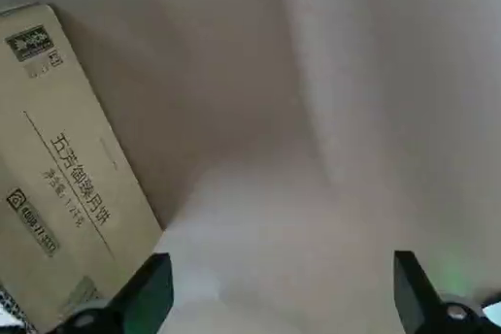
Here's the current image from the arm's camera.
**How far laterally do the gripper fingers have to travel to be aligned with the box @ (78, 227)? A rough figure will do. Spell it out.**
Ten inches left.

**Tell me how much farther the gripper must advance to line up with the box. A rough figure will do. Spell it out.**
Ten inches.

